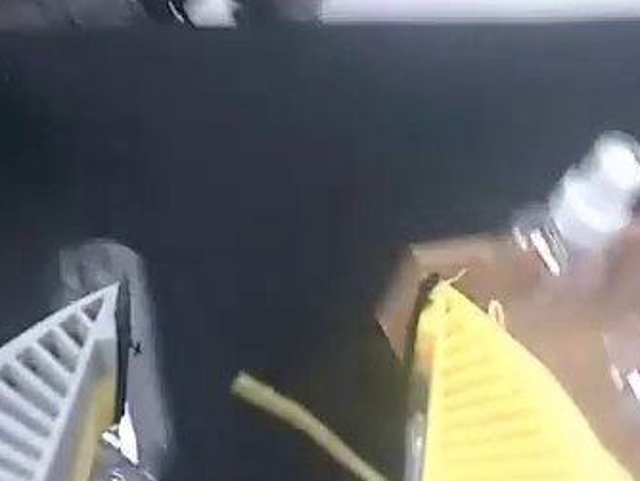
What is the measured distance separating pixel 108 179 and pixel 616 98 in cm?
34.8

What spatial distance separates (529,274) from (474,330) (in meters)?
0.324

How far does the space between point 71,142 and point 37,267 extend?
0.261 ft

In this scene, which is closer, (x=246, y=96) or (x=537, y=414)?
(x=537, y=414)

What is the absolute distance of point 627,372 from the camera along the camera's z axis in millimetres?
459

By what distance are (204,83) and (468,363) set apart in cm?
40.6

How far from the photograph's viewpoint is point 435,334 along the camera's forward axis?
11.6 cm

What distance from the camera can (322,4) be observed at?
1310 millimetres

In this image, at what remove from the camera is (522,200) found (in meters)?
0.512

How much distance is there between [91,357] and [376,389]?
1.020 ft

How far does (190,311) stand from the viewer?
40.1cm

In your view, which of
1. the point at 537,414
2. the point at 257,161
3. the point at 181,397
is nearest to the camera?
the point at 537,414

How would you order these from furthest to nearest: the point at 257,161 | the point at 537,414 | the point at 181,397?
the point at 257,161 → the point at 181,397 → the point at 537,414

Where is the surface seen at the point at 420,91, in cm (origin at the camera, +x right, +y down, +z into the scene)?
(6.3, -9.3, 54.6)

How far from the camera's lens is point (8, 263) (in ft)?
1.264

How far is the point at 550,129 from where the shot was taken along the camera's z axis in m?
0.558

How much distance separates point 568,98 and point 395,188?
16.3 centimetres

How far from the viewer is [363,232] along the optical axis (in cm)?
46.2

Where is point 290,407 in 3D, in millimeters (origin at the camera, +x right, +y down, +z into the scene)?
(-13, 72, 390)

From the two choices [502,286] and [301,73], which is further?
[301,73]

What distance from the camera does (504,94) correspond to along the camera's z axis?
22.30 inches

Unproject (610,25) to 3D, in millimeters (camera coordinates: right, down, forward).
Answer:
(209, -156, 650)
